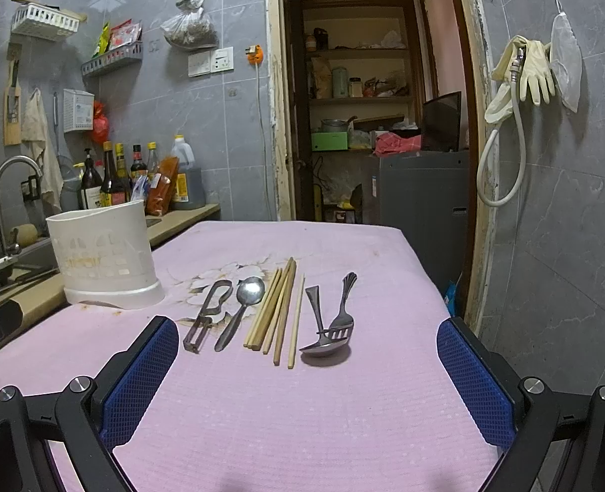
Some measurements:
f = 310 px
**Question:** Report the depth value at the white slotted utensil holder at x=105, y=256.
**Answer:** 33.1cm

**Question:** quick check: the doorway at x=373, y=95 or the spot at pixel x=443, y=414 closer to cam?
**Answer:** The spot at pixel x=443, y=414

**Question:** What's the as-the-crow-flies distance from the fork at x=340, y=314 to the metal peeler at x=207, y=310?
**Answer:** 14.9cm

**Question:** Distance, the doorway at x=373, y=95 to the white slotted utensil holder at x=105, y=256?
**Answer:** 215.5cm

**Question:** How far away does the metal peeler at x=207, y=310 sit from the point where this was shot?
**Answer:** 33.4cm

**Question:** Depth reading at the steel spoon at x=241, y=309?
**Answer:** 34.7cm

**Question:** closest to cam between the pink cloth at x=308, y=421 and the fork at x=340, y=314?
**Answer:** The pink cloth

